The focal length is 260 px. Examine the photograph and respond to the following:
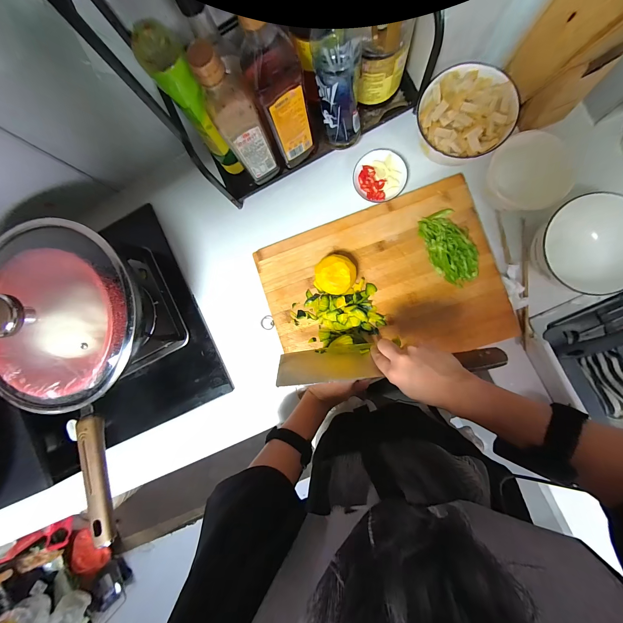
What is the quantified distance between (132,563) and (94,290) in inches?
67.82

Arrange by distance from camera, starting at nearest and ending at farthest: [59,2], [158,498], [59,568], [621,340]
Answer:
[59,2], [621,340], [59,568], [158,498]

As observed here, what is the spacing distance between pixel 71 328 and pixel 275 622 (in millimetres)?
466

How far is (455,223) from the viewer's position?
47.7 centimetres

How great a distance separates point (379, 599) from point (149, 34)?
616mm

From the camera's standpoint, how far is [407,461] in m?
0.361

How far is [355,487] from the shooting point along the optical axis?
35.3 centimetres

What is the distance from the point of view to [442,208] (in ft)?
1.564

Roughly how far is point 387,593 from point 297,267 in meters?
0.443

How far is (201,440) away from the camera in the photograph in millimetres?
592

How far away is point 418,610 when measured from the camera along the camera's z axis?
0.177 meters

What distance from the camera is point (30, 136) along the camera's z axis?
421mm

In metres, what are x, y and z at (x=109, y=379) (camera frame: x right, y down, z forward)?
(-0.315, 0.107, 0.410)

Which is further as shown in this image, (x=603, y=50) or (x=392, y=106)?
(x=392, y=106)

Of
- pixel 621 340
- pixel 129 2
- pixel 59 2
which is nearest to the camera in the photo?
pixel 59 2

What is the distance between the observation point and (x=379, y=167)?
49.5cm

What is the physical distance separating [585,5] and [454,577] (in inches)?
24.65

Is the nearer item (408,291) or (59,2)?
(59,2)

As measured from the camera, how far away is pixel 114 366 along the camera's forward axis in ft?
1.343

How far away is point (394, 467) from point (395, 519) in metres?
0.124

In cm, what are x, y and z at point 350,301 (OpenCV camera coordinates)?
(7.3, -1.8, 48.7)

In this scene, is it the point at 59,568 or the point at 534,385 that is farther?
the point at 59,568

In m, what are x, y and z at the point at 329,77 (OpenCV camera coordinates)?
(0.025, -0.321, 0.360)
